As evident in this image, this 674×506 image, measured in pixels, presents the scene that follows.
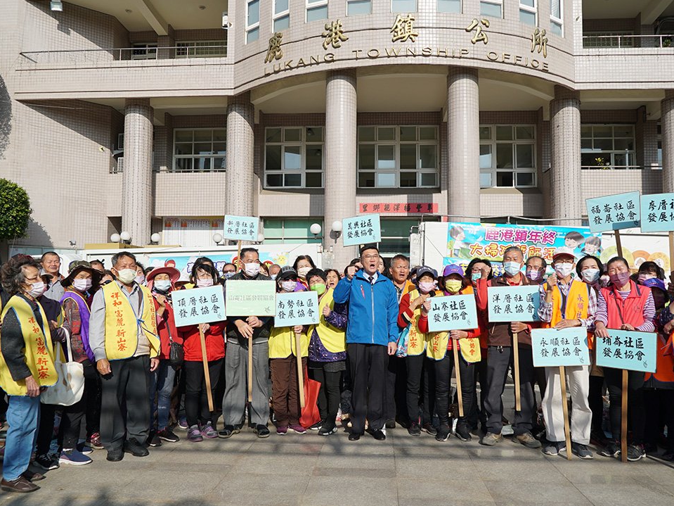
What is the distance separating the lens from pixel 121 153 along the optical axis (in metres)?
18.7

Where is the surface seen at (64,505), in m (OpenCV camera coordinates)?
(-2.10, 1.94, 3.80)

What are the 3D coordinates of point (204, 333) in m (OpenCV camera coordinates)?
(-1.48, 0.90, 5.50)

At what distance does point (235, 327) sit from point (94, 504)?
2.31 m

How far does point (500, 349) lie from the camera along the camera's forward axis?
5.44 metres

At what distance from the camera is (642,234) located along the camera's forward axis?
11.2 metres

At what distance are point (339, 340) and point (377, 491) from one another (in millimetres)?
2012

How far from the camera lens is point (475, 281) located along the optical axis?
19.5 feet

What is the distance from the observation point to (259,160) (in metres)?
18.3

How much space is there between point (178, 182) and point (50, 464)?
14390mm

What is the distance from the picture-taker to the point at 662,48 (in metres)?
15.4

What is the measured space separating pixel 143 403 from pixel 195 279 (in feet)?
4.72

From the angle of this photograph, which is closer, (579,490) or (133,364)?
(579,490)

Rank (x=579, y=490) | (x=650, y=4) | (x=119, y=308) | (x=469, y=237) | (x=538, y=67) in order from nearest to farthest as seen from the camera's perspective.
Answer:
(x=579, y=490) < (x=119, y=308) < (x=469, y=237) < (x=538, y=67) < (x=650, y=4)

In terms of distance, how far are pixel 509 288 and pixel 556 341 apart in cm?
70

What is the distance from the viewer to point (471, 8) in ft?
45.5

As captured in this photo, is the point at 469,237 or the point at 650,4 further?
the point at 650,4

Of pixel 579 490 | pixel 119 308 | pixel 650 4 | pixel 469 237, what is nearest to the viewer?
pixel 579 490

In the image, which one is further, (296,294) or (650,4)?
(650,4)

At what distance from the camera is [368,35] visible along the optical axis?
1393 centimetres

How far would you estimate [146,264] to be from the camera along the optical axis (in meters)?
11.6

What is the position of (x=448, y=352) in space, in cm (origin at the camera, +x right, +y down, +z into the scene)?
(124, 111, 552)

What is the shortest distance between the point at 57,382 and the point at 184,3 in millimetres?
16877
